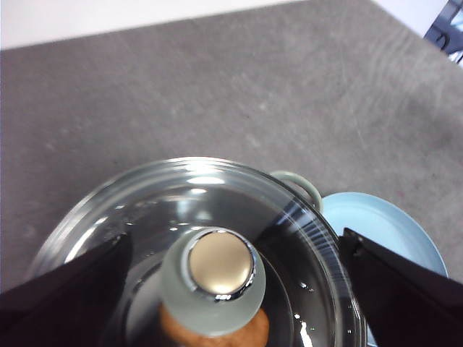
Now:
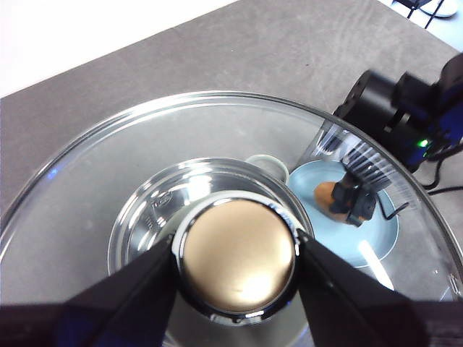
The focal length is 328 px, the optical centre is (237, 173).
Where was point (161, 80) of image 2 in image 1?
[166, 71]
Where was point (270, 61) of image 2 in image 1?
[296, 73]
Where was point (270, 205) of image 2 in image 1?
moved
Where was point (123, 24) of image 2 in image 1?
[133, 1]
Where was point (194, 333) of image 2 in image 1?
moved
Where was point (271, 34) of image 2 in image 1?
[300, 45]
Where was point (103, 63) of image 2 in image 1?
[100, 41]
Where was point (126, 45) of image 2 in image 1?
[132, 27]
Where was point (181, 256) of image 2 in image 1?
moved
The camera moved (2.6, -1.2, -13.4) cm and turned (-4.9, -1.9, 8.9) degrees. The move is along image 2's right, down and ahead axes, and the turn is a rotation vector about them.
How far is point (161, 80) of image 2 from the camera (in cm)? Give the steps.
Same point in image 1: (166, 71)
Lens distortion: small
Without the rotation = (166, 71) rotated by (4.9, 1.9, -8.9) degrees = (158, 52)
Disparity in y = 52 - 80 = -28 px
Pixels from centre = 52 - 173 = -121 px
Depth = (focal length * move down - pixels from centre * move ahead) / disparity = (328 * (-1.2) - (-121) * (-13.4)) / (-28) = (-393.6 - 1621.4) / (-28) = -2015 / (-28) = 72.0 cm
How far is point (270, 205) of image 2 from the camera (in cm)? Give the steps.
Same point in image 1: it moved, so can't triangulate
Depth: about 11.0 cm
